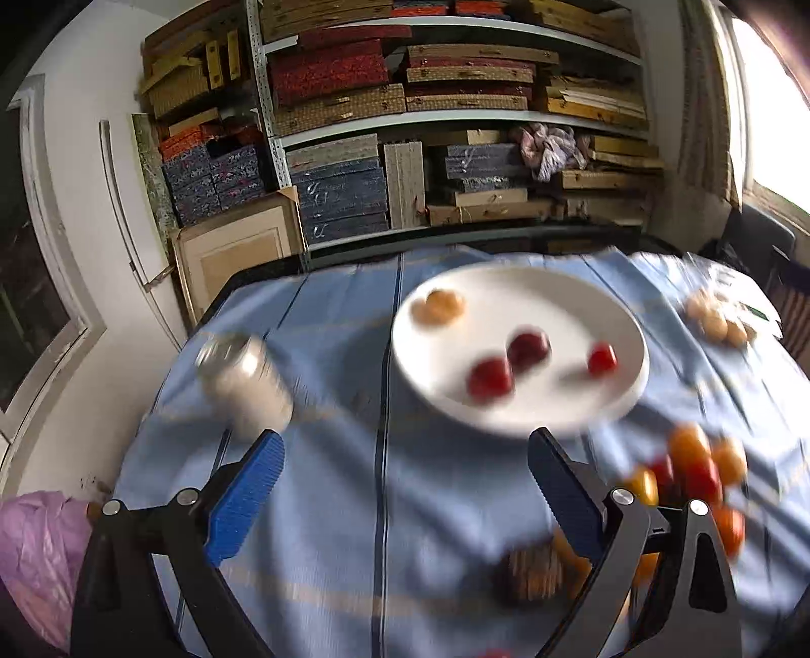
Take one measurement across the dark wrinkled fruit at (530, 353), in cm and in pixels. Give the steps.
Real span ~ 3.1 cm
Edge pixels: (518, 334), (537, 364)
Span in the image = sqrt((537 - 518)**2 + (364 - 334)**2) = 36 px
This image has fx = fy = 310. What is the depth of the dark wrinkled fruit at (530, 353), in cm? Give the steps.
Depth = focal length * real span / span in the image = 310 * 3.1 / 36 = 26.7 cm
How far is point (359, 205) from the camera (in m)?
1.269
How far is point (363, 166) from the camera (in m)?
1.166
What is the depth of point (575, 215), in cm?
124.6
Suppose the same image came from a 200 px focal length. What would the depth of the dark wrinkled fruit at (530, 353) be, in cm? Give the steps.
Depth = focal length * real span / span in the image = 200 * 3.1 / 36 = 17.2 cm
